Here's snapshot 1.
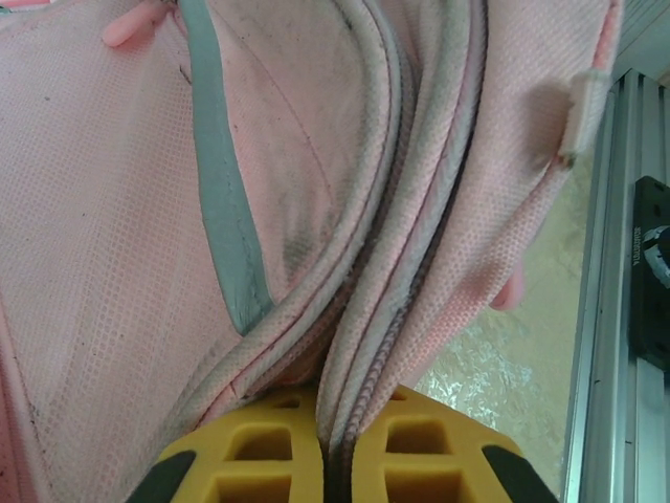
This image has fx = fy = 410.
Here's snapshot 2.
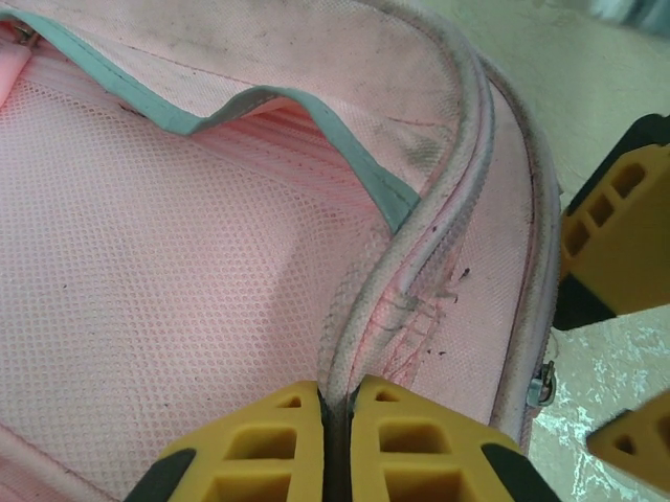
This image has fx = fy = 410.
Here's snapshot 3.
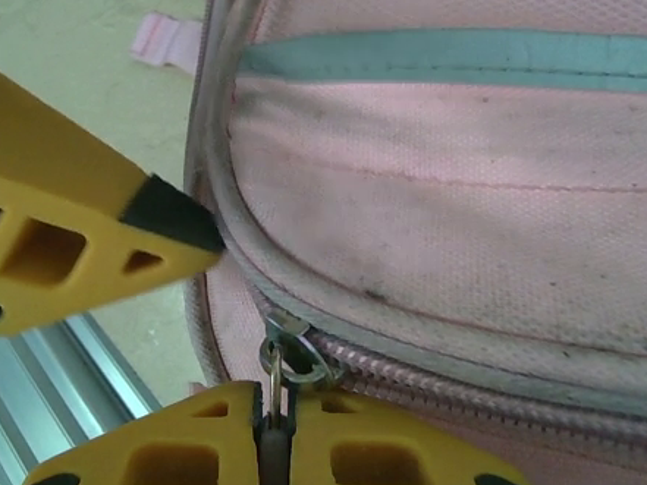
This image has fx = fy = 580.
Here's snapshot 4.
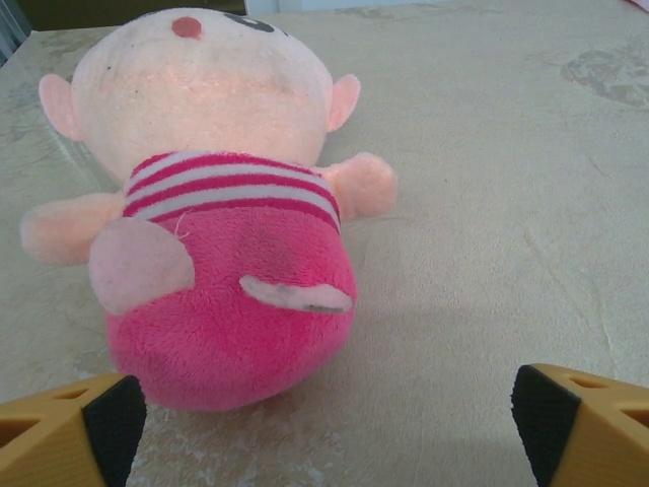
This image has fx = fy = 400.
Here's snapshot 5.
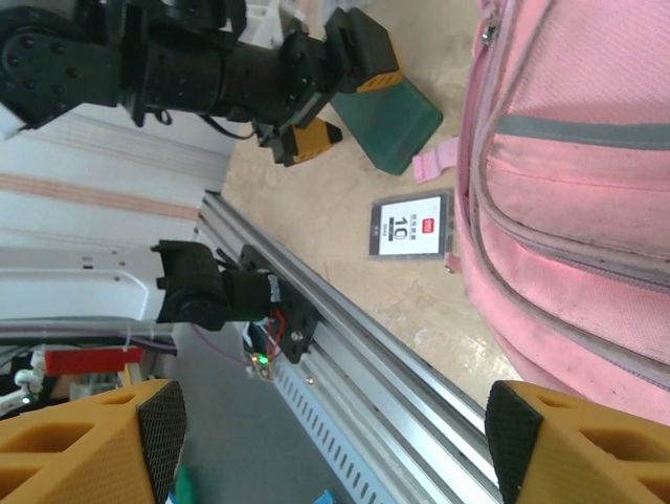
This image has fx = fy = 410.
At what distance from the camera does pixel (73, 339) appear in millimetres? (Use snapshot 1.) Roughly 120 mm.
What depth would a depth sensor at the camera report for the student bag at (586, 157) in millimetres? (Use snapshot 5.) Roughly 172 mm.
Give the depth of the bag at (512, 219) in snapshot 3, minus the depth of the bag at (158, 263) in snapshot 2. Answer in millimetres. -43 mm.
